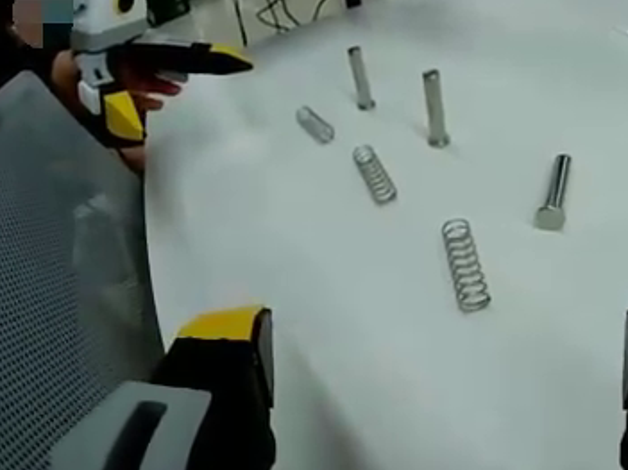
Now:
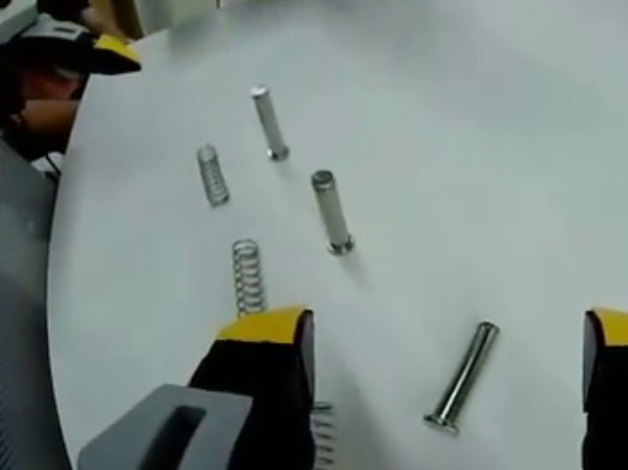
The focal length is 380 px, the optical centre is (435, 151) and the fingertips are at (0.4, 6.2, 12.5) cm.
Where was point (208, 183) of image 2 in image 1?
[313, 129]
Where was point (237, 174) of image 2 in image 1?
[335, 123]
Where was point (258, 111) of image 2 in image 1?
[351, 64]
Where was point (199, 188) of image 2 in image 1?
[304, 137]
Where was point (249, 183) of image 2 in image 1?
[347, 127]
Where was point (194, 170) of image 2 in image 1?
[295, 127]
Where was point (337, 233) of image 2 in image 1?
[437, 129]
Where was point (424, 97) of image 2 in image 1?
[467, 62]
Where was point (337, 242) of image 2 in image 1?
[437, 137]
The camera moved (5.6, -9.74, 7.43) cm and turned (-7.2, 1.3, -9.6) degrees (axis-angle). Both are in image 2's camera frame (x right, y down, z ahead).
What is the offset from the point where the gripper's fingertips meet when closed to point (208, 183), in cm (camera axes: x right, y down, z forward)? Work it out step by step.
Match in image 1: (313, 129)
Lens distortion: significant, but it mostly cancels in the depth
Corrected for the turn = (313, 129) rotated by (7.2, -1.3, 9.6) degrees = (311, 59)
Parallax in y = 59 − 183 = -124 px
Pixels from centre = 59 − 151 = -92 px
Depth = (focal length × move down − pixels from centre × move ahead) ÷ parallax = (380 × (-9.74) − (-92) × 7.43) ÷ (-124) = (-3701.2 − (-683.56)) ÷ (-124) = -3017.64 ÷ (-124) = 24.3 cm
Right of the camera ≈ -16.7 cm
Down from the camera ≈ 2.4 cm
From the fingertips = (right, down, depth) − fingertips = (-16.7, 2.4, 24.3) − (0.4, 6.2, 12.5) = (-17.1, -3.8, 11.8) cm
Between the fingers? no
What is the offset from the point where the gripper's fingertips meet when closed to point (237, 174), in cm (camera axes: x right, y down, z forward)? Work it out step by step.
Match in image 1: (335, 123)
Lens distortion: significant, but it mostly cancels in the depth
Corrected for the turn = (335, 123) rotated by (7.2, -1.3, 9.6) degrees = (334, 57)
Parallax in y = 57 − 174 = -117 px
Pixels from centre = 57 − 151 = -94 px
Depth = (focal length × move down − pixels from centre × move ahead) ÷ parallax = (380 × (-9.74) − (-94) × 7.43) ÷ (-117) = (-3701.2 − (-698.42)) ÷ (-117) = -3002.78 ÷ (-117) = 25.7 cm
Right of the camera ≈ -14.9 cm
Down from the camera ≈ 1.7 cm
From the fingertips = (right, down, depth) − fingertips = (-14.9, 1.7, 25.7) − (0.4, 6.2, 12.5) = (-15.3, -4.5, 13.2) cm
Between the fingers? no
